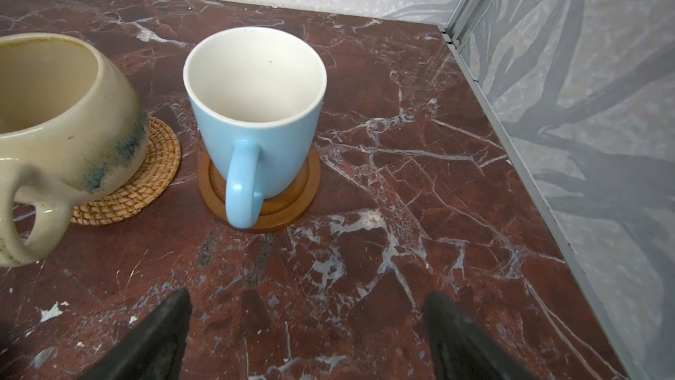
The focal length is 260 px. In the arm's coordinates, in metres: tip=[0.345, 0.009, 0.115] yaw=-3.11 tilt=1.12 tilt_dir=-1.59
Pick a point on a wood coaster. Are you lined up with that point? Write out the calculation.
Wood coaster: at (285, 207)
Where the gripper would land, going straight down: (283, 333)
Offset right in the image ≈ -0.002 m
Offset up in the image ≈ 0.082 m
Image right, in the arm's axes = (cos(yaw), sin(yaw)) = (cos(-3.11), sin(-3.11)) = (-1.000, -0.032)
Image up, in the arm's axes = (-sin(yaw), cos(yaw)) = (0.032, -1.000)
Move = offset right * image right + offset up * image up = -0.002 * (-1.000, -0.032) + 0.082 * (0.032, -1.000) = (0.005, -0.082) m
Target = tip + move = (0.345, 0.009) + (0.005, -0.082) = (0.350, -0.073) m
Length of the move = sqrt(0.005^2 + (-0.082)^2) = 0.082 m
Lined up (within 0.02 m)? 0.082 >= 0.02, so no
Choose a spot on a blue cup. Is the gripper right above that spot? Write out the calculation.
Blue cup: at (254, 73)
Where the gripper would land, going straight down: (283, 333)
Offset right in the image ≈ -0.031 m
Offset up in the image ≈ 0.145 m
Image right, in the arm's axes = (cos(yaw), sin(yaw)) = (cos(-3.11), sin(-3.11)) = (-1.000, -0.032)
Image up, in the arm's axes = (-sin(yaw), cos(yaw)) = (0.032, -1.000)
Move = offset right * image right + offset up * image up = -0.031 * (-1.000, -0.032) + 0.145 * (0.032, -1.000) = (0.036, -0.144) m
Target = tip + move = (0.345, 0.009) + (0.036, -0.144) = (0.381, -0.135) m
Length of the move = sqrt(0.036^2 + (-0.144)^2) = 0.148 m
Lined up (within 0.02 m)? 0.148 >= 0.02, so no
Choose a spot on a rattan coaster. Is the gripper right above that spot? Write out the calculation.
Rattan coaster: at (123, 204)
Where the gripper would land, going straight down: (283, 333)
Offset right in the image ≈ -0.133 m
Offset up in the image ≈ 0.081 m
Image right, in the arm's axes = (cos(yaw), sin(yaw)) = (cos(-3.11), sin(-3.11)) = (-1.000, -0.032)
Image up, in the arm's axes = (-sin(yaw), cos(yaw)) = (0.032, -1.000)
Move = offset right * image right + offset up * image up = -0.133 * (-1.000, -0.032) + 0.081 * (0.032, -1.000) = (0.136, -0.077) m
Target = tip + move = (0.345, 0.009) + (0.136, -0.077) = (0.481, -0.068) m
Length of the move = sqrt(0.136^2 + (-0.077)^2) = 0.156 m
Lined up (within 0.02 m)? 0.156 >= 0.02, so no
